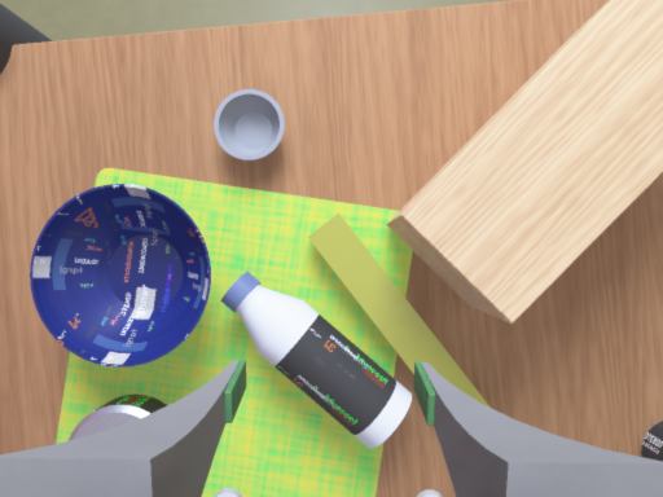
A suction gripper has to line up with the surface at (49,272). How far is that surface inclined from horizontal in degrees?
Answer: 58 degrees
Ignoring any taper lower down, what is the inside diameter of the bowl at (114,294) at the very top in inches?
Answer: 5 inches
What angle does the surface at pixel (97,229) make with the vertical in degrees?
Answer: 41 degrees
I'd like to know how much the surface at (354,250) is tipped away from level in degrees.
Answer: 0 degrees
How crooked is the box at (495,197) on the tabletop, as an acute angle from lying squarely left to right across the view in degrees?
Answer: 46 degrees
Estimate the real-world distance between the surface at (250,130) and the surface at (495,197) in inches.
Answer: 8 inches
